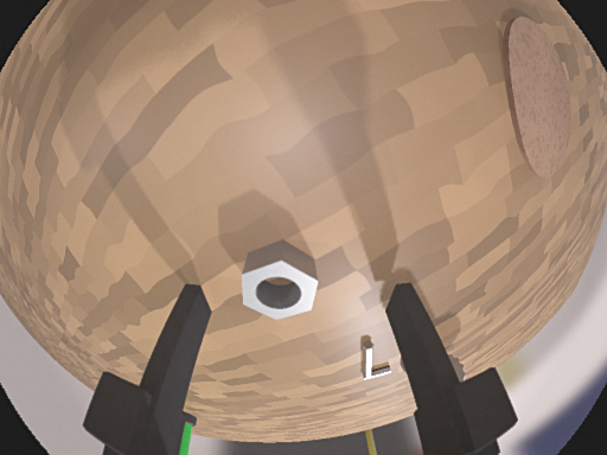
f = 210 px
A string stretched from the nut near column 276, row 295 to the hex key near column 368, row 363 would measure 91 mm.
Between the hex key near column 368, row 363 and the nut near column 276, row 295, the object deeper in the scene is the hex key.
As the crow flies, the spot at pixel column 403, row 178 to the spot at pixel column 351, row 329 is 84 mm.
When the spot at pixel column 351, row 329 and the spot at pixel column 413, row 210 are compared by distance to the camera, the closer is the spot at pixel column 413, row 210.
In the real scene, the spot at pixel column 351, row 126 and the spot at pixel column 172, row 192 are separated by 66 mm, point to point.
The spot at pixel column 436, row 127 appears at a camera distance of 60 mm.
